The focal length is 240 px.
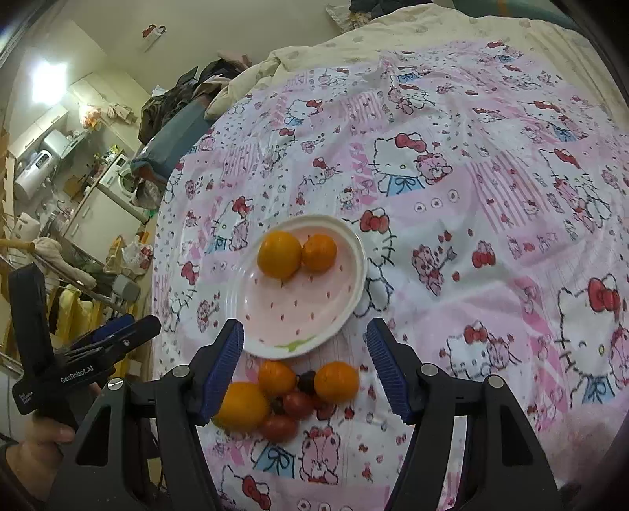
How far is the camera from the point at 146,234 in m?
2.119

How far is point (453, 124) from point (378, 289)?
280 mm

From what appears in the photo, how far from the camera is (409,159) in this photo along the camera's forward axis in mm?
302

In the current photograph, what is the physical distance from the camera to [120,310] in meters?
1.202

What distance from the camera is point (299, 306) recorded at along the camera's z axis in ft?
0.963

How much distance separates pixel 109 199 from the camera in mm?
1933

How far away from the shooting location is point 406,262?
24.2 cm

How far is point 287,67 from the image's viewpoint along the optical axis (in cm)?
68.7

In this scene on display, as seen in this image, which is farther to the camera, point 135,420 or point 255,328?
point 255,328

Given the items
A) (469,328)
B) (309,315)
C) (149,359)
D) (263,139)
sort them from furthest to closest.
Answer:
1. (149,359)
2. (263,139)
3. (309,315)
4. (469,328)

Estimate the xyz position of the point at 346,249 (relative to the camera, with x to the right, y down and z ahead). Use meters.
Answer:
(0.049, -0.015, 0.289)

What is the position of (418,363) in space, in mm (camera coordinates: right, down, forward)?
(42, 38, 78)

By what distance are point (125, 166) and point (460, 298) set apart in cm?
315.3

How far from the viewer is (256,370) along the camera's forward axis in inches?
10.72

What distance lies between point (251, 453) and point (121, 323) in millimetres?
211

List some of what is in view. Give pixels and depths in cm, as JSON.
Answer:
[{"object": "plate", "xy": [355, 271], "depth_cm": 26.3}, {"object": "smaller tangerine", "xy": [319, 252], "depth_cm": 28.6}, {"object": "patterned bedspread", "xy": [491, 220], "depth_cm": 20.4}]

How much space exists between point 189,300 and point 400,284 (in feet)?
1.076

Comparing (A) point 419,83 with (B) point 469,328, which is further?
(A) point 419,83
